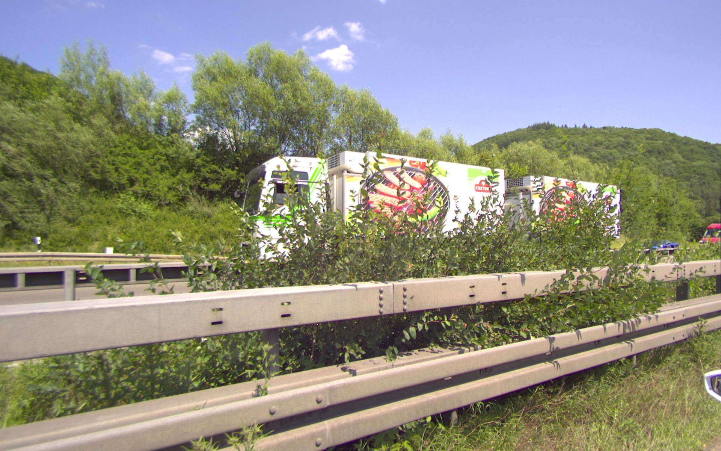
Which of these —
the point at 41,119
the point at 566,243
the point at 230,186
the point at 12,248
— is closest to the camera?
the point at 566,243

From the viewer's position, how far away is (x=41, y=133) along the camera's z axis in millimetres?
18469

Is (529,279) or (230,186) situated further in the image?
(230,186)

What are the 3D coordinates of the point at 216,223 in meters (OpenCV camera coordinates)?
(-8.73, -0.30, 21.93)

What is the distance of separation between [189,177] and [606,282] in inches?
909

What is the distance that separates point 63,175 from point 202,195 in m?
7.13

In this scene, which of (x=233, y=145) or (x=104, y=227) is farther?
(x=233, y=145)

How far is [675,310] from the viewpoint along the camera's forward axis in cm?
371

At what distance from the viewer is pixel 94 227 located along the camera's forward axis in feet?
61.9

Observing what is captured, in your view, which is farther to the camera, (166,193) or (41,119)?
(166,193)

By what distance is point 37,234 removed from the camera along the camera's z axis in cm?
1435

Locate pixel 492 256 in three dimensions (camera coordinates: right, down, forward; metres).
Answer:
(1.04, 0.22, 2.97)

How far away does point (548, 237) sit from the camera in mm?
4017

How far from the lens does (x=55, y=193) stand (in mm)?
19349

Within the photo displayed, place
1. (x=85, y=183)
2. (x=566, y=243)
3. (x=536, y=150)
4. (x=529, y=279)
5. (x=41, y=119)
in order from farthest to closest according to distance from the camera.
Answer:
(x=536, y=150), (x=85, y=183), (x=41, y=119), (x=566, y=243), (x=529, y=279)

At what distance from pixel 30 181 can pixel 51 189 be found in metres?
1.00

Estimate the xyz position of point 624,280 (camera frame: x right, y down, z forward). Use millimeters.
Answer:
(2455, 473, 3475)

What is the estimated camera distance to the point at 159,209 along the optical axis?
71.0 feet

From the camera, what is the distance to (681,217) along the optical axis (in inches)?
2318

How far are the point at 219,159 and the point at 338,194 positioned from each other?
17831 millimetres

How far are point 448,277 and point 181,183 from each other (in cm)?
2279

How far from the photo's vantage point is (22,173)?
18508mm

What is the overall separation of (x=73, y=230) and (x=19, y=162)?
13.2 ft
